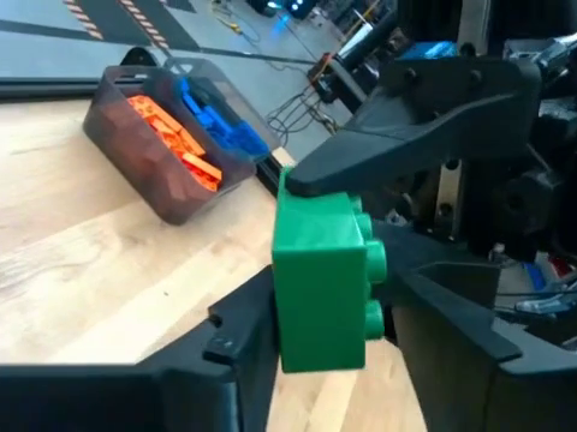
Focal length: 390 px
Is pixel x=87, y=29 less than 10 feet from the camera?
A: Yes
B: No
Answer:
A
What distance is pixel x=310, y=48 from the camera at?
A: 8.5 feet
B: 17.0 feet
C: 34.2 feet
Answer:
B
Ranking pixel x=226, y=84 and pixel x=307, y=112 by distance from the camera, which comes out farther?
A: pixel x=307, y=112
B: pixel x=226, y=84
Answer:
A
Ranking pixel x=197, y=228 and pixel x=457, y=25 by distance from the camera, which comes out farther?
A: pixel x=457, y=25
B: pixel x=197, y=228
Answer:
B
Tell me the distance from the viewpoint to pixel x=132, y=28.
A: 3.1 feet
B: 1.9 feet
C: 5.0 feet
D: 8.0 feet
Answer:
D
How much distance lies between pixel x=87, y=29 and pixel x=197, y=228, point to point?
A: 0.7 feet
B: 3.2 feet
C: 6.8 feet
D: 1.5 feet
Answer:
C
